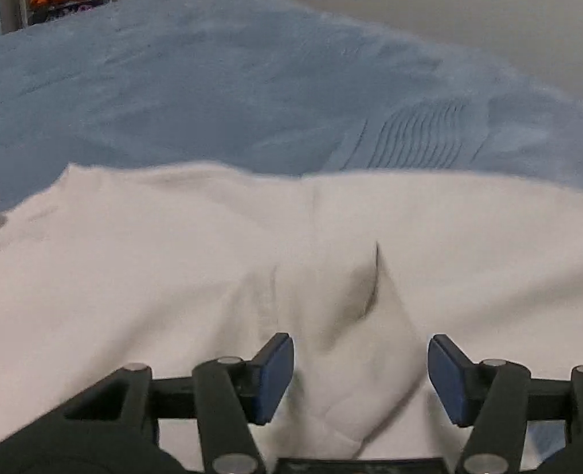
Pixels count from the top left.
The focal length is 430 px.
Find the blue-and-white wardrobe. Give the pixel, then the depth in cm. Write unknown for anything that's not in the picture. unknown
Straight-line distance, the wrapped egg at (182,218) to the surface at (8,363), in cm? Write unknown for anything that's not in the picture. unknown
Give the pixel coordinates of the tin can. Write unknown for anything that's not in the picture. unknown
